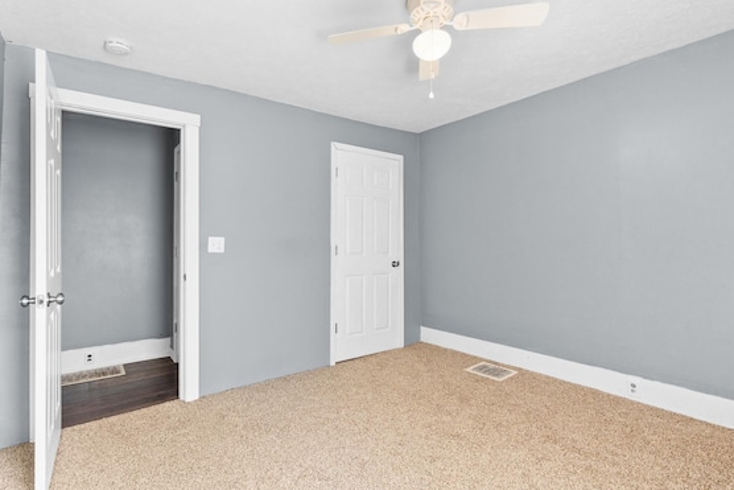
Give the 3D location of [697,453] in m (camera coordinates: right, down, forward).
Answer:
(1.78, 1.13, 2.30)

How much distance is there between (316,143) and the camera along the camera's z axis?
374 centimetres

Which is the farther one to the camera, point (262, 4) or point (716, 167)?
point (716, 167)

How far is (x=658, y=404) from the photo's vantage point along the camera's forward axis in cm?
288

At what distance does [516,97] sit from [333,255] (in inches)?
83.8

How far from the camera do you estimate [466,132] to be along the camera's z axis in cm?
412

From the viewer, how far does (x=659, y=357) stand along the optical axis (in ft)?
9.48

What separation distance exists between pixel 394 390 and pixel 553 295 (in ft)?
5.07

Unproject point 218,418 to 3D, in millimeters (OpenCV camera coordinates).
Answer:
(-989, 1147, 2676)

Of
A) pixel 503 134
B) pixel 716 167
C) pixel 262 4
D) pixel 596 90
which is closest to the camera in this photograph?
pixel 262 4

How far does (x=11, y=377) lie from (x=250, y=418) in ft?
4.62

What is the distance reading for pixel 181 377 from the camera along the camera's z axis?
2984 millimetres

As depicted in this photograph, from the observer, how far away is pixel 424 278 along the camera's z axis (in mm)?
4601

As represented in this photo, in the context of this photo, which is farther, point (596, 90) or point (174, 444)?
point (596, 90)

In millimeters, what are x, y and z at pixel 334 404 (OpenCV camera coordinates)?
(-235, 1139, 2912)

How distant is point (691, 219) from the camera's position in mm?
2731

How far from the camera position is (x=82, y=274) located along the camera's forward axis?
12.2ft

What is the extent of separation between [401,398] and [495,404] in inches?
26.0

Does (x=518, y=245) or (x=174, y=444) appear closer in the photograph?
(x=174, y=444)

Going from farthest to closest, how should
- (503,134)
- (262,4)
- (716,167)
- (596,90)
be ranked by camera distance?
(503,134), (596,90), (716,167), (262,4)

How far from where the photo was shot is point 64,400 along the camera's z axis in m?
2.95

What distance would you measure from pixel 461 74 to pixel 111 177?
10.9 feet

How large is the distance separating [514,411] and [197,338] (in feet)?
7.61
